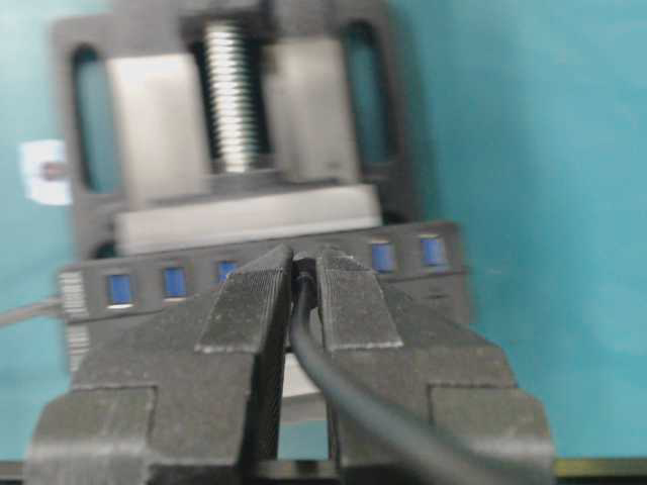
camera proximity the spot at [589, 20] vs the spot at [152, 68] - the spot at [152, 68]
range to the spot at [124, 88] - 28.0 cm
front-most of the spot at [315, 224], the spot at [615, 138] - the spot at [315, 224]
